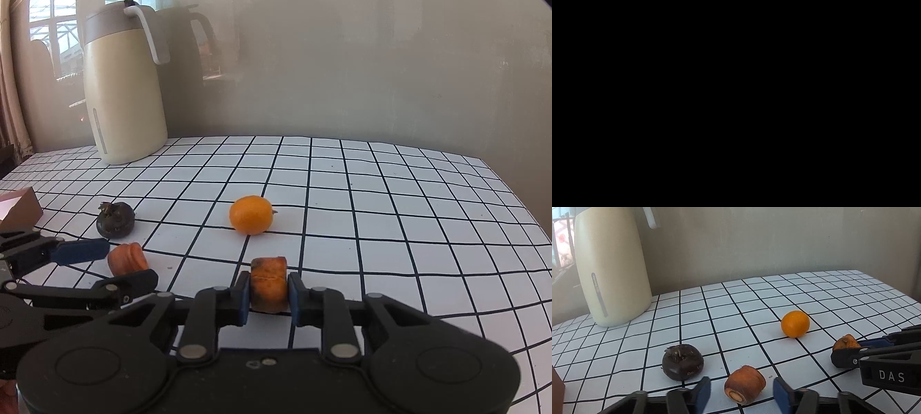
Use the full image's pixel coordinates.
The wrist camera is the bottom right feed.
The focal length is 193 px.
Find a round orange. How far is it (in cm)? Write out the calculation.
Position in the image: (795, 324)
Opposite edges: (795, 310), (795, 338)
Apparent size = 338 − 310 = 28 px
True size ≈ 3.3 cm
Distance = focal length × true size / apparent size = 193 × 3.3 / 28 = 22.7 cm
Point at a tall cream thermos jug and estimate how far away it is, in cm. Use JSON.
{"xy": [609, 260], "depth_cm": 23.3}
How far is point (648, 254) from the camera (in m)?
0.36
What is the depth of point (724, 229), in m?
0.38
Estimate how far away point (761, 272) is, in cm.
45.8
